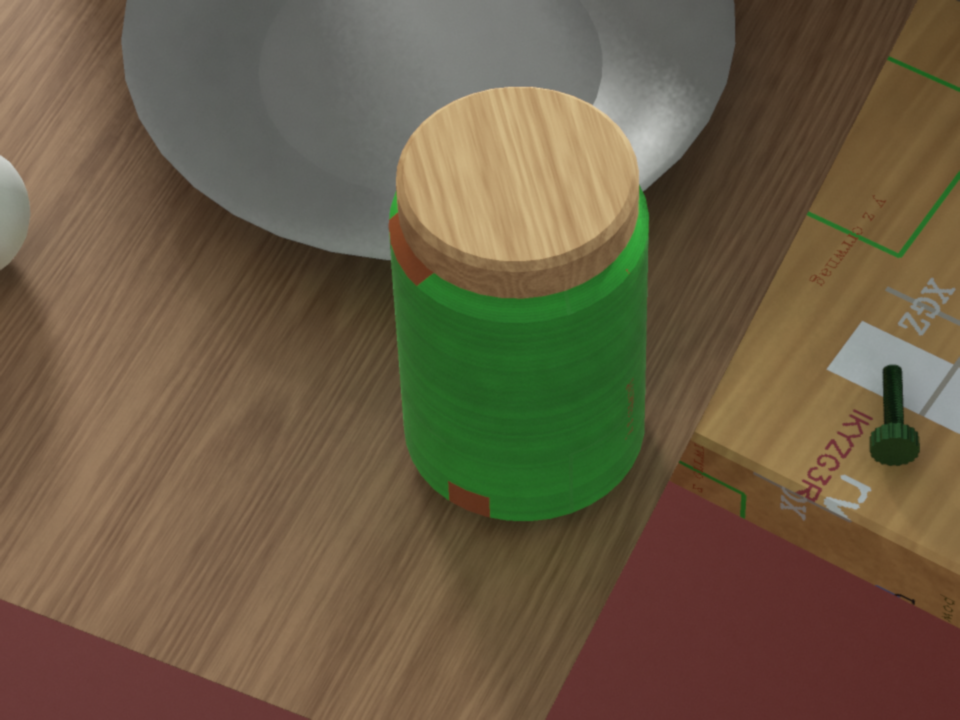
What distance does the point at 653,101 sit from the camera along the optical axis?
3.404 feet

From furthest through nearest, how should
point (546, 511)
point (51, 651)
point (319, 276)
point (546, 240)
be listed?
1. point (51, 651)
2. point (319, 276)
3. point (546, 511)
4. point (546, 240)

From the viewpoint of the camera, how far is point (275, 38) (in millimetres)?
1070

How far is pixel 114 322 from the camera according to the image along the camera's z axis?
3.302ft

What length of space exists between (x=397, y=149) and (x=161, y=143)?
7.5 cm

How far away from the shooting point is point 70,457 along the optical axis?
3.203 feet

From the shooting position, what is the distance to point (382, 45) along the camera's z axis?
1067 millimetres

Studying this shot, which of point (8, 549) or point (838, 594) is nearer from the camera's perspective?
point (8, 549)

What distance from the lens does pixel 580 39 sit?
3.499 ft

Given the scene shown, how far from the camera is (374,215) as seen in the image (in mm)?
1016

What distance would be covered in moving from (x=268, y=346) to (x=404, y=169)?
0.131 meters

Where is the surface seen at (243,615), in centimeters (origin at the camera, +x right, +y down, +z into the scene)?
(-6.7, 7.2, 94.1)

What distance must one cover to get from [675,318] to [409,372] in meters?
0.109

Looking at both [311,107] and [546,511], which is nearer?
[546,511]

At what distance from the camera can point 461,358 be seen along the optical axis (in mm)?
896

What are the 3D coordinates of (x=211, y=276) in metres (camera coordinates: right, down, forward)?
(-0.082, -0.025, 1.016)

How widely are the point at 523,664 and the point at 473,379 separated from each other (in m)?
0.085

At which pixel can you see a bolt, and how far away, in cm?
(894, 432), 95.7 cm
